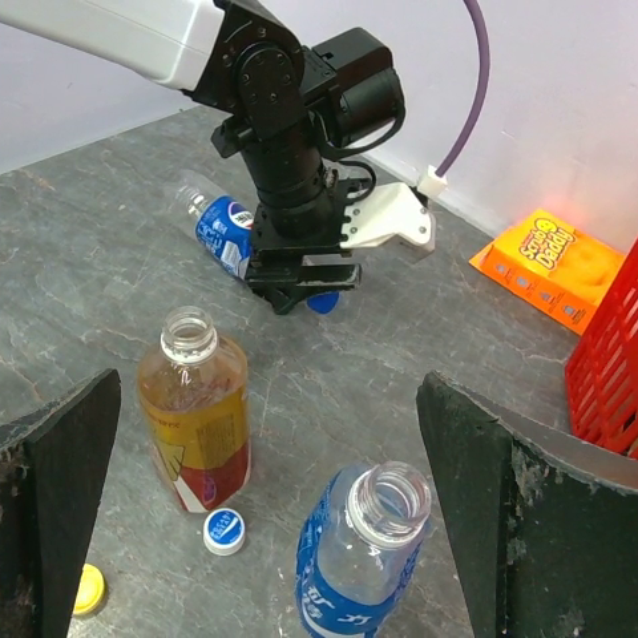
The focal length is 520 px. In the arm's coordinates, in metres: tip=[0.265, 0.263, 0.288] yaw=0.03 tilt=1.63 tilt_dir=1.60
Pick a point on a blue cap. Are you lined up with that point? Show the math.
Blue cap: pixel (323, 306)
Where the gripper would land if lowered vertically: (244, 619)
Error right in the picture ≈ 0.070 m
Error up in the picture ≈ 0.267 m
Picture right, in the arm's axes = (cos(yaw), sin(yaw)) = (cos(0.03), sin(0.03)) = (1.000, 0.030)
Picture up, in the arm's axes = (-sin(yaw), cos(yaw)) = (-0.030, 1.000)
Move = error right × picture right + error up × picture up = 0.070 × (1.000, 0.030) + 0.267 × (-0.030, 1.000) = (0.062, 0.269) m
New position = tip + move = (0.265, 0.263) + (0.062, 0.269) = (0.327, 0.532) m
Length of the move = √(0.062² + 0.269²) = 0.276 m
Lined up (within 0.02 m)? 0.276 ≥ 0.02, so no
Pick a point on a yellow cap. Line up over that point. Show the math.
Yellow cap: pixel (93, 588)
Where the gripper would land if lowered vertically: (244, 619)
Error right in the picture ≈ -0.102 m
Error up in the picture ≈ 0.015 m
Picture right, in the arm's axes = (cos(yaw), sin(yaw)) = (cos(0.03), sin(0.03)) = (1.000, 0.030)
Picture up, in the arm's axes = (-sin(yaw), cos(yaw)) = (-0.030, 1.000)
Move = error right × picture right + error up × picture up = -0.102 × (1.000, 0.030) + 0.015 × (-0.030, 1.000) = (-0.102, 0.012) m
New position = tip + move = (0.265, 0.263) + (-0.102, 0.012) = (0.163, 0.275) m
Length of the move = √((-0.102)² + 0.012²) = 0.103 m
Lined up before moving (within 0.02 m)? 0.103 ≥ 0.02, so no
